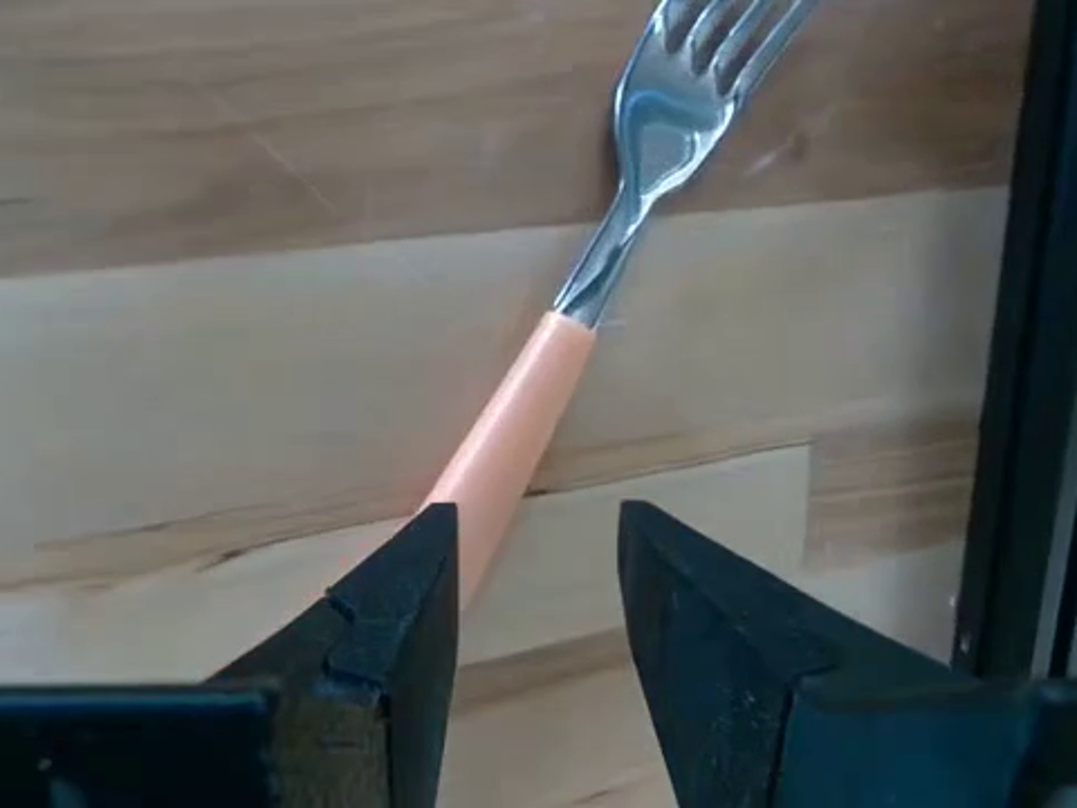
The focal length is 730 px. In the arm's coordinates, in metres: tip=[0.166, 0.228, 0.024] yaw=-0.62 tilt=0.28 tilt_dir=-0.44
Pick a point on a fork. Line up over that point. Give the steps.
Fork: at (505, 441)
Going straight down, the gripper lands at: (472, 439)
Offset right in the picture: about 0.007 m
Offset up in the picture: about -0.001 m
Picture right, in the arm's axes = (cos(yaw), sin(yaw)) = (cos(-0.62), sin(-0.62)) = (0.814, -0.581)
Picture up, in the arm's axes = (-sin(yaw), cos(yaw)) = (0.581, 0.814)
Move = offset right * picture right + offset up * picture up = 0.007 * (0.814, -0.581) + (-0.001) * (0.581, 0.814) = (0.005, -0.005) m
Goal = tip + move = (0.166, 0.228) + (0.005, -0.005) = (0.171, 0.223) m
Length of the move = sqrt(0.005^2 + (-0.005)^2) = 0.007 m
Lined up before the move (within 0.02 m)? 0.007 < 0.02, so yes
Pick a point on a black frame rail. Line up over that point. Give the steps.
Black frame rail: at (1071, 337)
Going straight down, the gripper lands at: (472, 439)
Offset right in the picture: about 0.142 m
Offset up in the picture: about 0.014 m
Picture right, in the arm's axes = (cos(yaw), sin(yaw)) = (cos(-0.62), sin(-0.62)) = (0.814, -0.581)
Picture up, in the arm's axes = (-sin(yaw), cos(yaw)) = (0.581, 0.814)
Move = offset right * picture right + offset up * picture up = 0.142 * (0.814, -0.581) + 0.014 * (0.581, 0.814) = (0.124, -0.071) m
Goal = tip + move = (0.166, 0.228) + (0.124, -0.071) = (0.290, 0.157) m
Length of the move = sqrt(0.124^2 + (-0.071)^2) = 0.143 m
Lined up before the move (within 0.02 m)? 0.143 >= 0.02, so no
